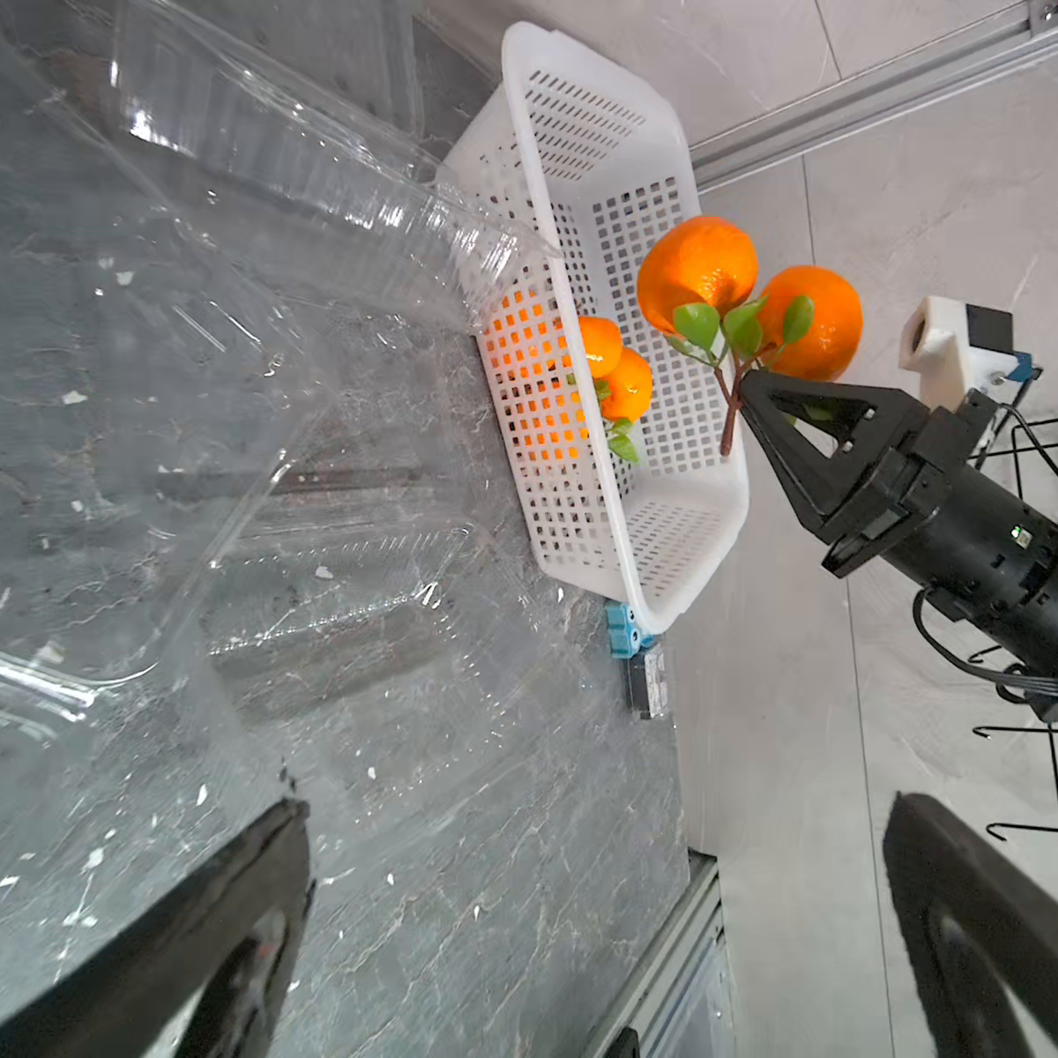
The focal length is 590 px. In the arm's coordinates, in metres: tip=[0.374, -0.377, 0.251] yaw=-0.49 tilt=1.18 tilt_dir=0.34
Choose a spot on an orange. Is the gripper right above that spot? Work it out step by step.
Orange: at (704, 262)
Going straight down, the gripper lands at: (50, 761)
Offset right in the image ≈ 0.158 m
Offset up in the image ≈ 0.219 m
Image right, in the arm's axes = (cos(yaw), sin(yaw)) = (cos(-0.49), sin(-0.49)) = (0.882, -0.471)
Image up, in the arm's axes = (-sin(yaw), cos(yaw)) = (0.471, 0.882)
Move = offset right × image right + offset up × image up = 0.158 × (0.882, -0.471) + 0.219 × (0.471, 0.882) = (0.243, 0.119) m
New position = tip + move = (0.374, -0.377) + (0.243, 0.119) = (0.617, -0.258) m
Length of the move = √(0.243² + 0.119²) = 0.271 m
Lined up (within 0.02 m)? 0.271 ≥ 0.02, so no
